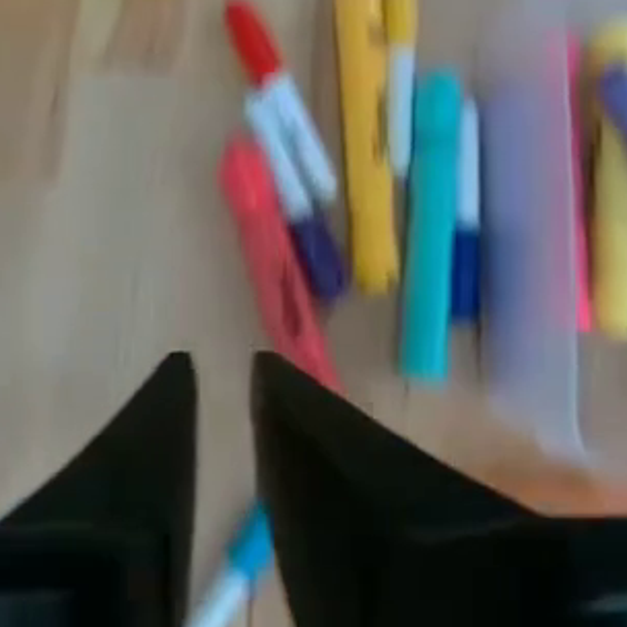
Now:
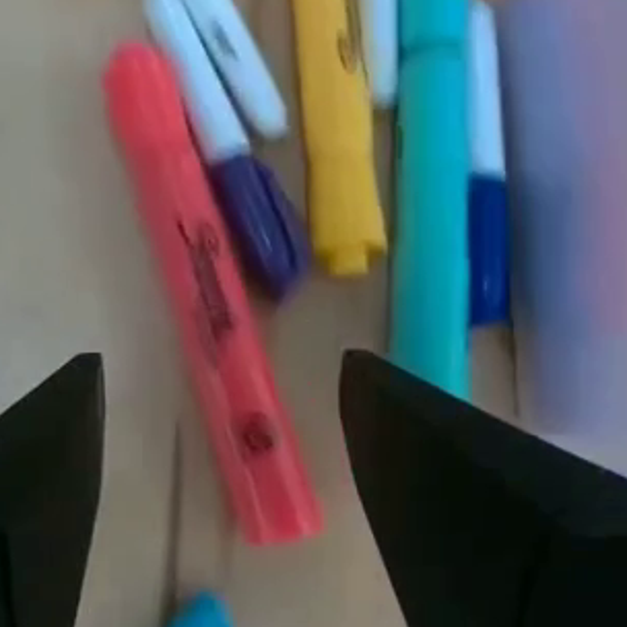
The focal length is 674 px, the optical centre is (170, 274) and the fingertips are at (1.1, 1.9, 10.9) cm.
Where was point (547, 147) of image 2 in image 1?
[507, 208]
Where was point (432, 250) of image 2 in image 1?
[426, 281]
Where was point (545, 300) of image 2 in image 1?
[499, 307]
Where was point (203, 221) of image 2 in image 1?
[285, 262]
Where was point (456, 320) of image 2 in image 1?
[440, 325]
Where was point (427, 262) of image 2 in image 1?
[423, 289]
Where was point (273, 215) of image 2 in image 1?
[329, 258]
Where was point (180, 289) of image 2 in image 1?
[269, 306]
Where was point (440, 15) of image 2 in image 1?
[439, 120]
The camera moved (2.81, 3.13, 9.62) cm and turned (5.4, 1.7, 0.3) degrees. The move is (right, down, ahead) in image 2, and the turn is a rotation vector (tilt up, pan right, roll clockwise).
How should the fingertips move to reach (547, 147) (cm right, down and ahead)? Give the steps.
Match in image 1: (507, 208)
Lens distortion: small
Corrected for the turn = (507, 208) rotated by (-5.4, -1.7, -0.3) degrees = (481, 271)
Parallax in y = 271 − 147 = 124 px
Pixels from centre = 271 − 274 = -3 px
Depth = (focal length × move down − pixels from centre × move ahead) / parallax = (674 × 3.13 − (-3) × 9.62) / 124 = (2109.62 − (-28.86)) / 124 = 2138.48 / 124 = 17.2 cm
Right of the camera = (x − centre x) × depth / focal length = (547 − 170) × 17.2 / 674 = 9.6 cm
Down from the camera = (y − centre y) × depth / focal length = (147 − 274) × 17.2 / 674 = -3.2 cm
Offset = (right, down, depth) − fingertips = (9.6, -3.2, 17.2) − (1.1, 1.9, 10.9) = (8.5, -5.1, 6.3) cm
Is that point where the fingertips would close? no
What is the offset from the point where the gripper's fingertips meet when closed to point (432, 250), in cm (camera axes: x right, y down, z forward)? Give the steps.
Match in image 1: (426, 281)
Lens distortion: small
Corrected for the turn = (426, 281) rotated by (-5.4, -1.7, -0.3) degrees = (405, 343)
Parallax in y = 343 − 250 = 93 px
Pixels from centre = 343 − 274 = 69 px
Depth = (focal length × move down − pixels from centre × move ahead) / parallax = (674 × 3.13 − 69 × 9.62) / 93 = (2109.62 − 663.78) / 93 = 1445.84 / 93 = 15.5 cm
Right of the camera = (x − centre x) × depth / focal length = (432 − 170) × 15.5 / 674 = 6.0 cm
Down from the camera = (y − centre y) × depth / focal length = (250 − 274) × 15.5 / 674 = -0.6 cm
Offset = (right, down, depth) − fingertips = (6.0, -0.6, 15.5) − (1.1, 1.9, 10.9) = (4.9, -2.5, 4.6) cm
Is that point where the fingertips would close? no
